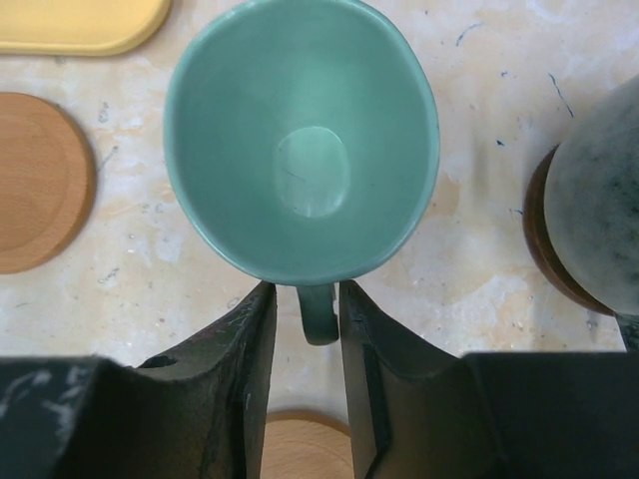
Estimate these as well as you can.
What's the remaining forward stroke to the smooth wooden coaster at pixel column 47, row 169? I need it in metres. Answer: 0.068 metres.
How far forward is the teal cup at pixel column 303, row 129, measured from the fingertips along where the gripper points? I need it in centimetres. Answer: 7.2 centimetres.
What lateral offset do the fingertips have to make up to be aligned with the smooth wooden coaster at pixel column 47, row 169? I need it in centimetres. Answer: 12.8 centimetres left.
